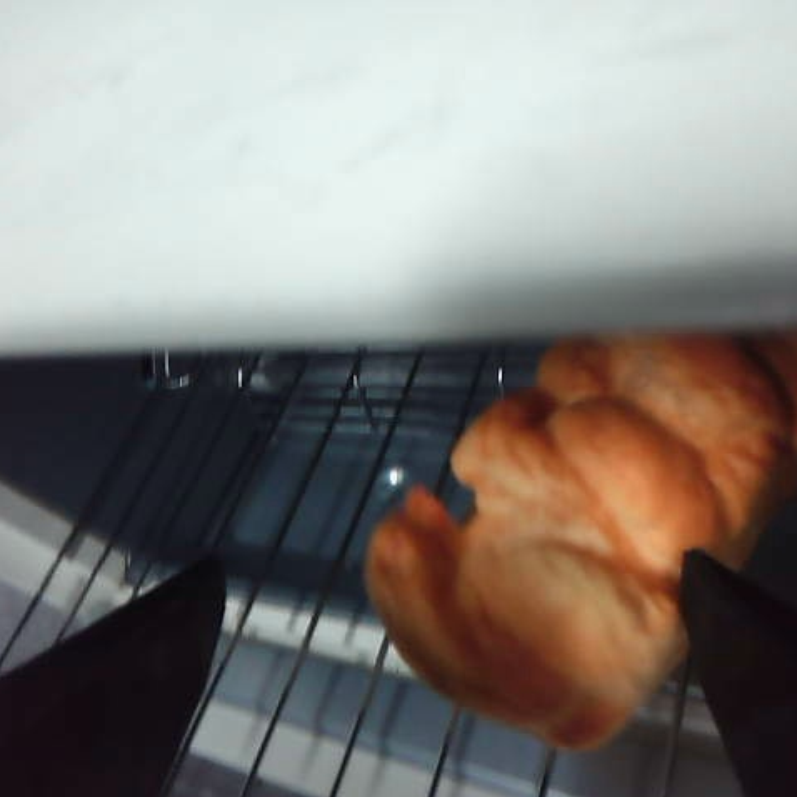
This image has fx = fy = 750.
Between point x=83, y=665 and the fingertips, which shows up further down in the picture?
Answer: point x=83, y=665
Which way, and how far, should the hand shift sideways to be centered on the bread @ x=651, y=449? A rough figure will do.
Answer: 3 cm to the right
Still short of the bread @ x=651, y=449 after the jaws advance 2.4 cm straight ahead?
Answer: nope
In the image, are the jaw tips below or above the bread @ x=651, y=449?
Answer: below
